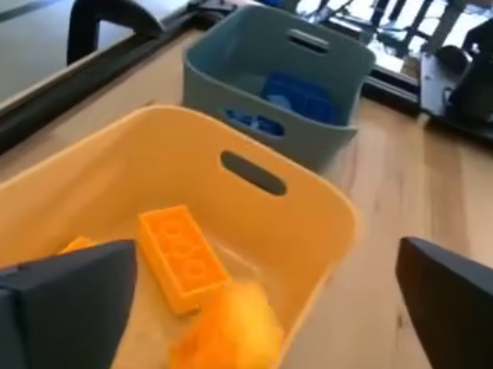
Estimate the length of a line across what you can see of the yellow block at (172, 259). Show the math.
Actual size ~ 3.8 cm
Opposite edges: (151, 272), (206, 239)
Size in pixels = sqrt((206 - 151)**2 + (272 - 239)**2) = 64 px
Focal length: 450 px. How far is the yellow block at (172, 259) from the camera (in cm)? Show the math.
Distance from the camera = focal length * actual size / size in pixels = 450 * 3.8 / 64 = 26.7 cm
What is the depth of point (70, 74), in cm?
39.1
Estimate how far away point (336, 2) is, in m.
2.902
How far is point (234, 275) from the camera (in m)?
0.288
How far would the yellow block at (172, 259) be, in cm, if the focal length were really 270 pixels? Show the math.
Distance from the camera = focal length * actual size / size in pixels = 270 * 3.8 / 64 = 16.0 cm
